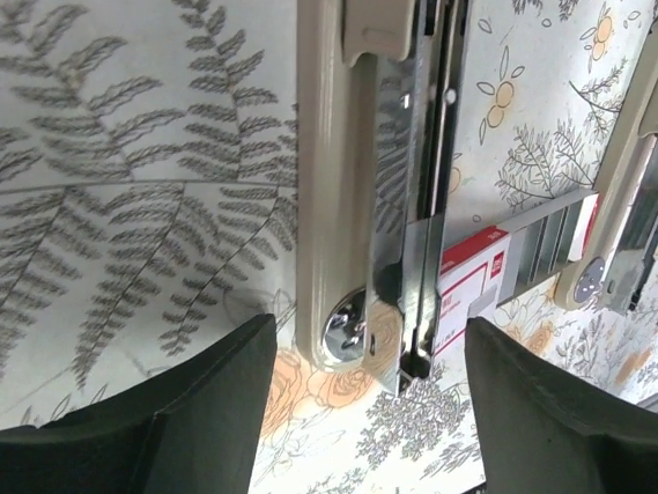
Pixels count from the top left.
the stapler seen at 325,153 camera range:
0.132 m
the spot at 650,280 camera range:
0.362 m
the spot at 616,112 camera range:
0.223 m
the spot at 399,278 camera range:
0.131 m
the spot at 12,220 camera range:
0.103 m
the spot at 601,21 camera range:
0.187 m
